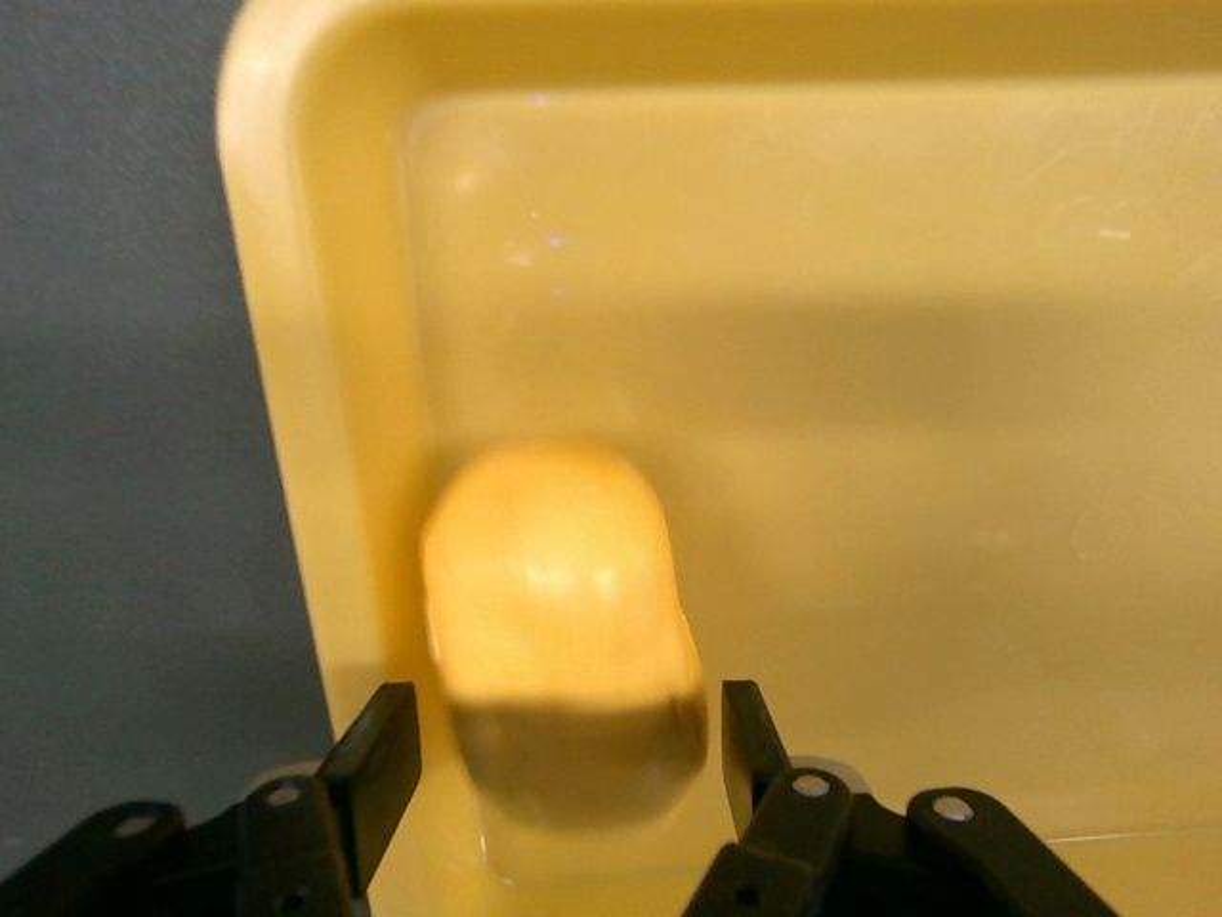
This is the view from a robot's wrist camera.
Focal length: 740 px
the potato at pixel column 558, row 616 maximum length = 8 cm
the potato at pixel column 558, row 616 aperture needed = 5 cm
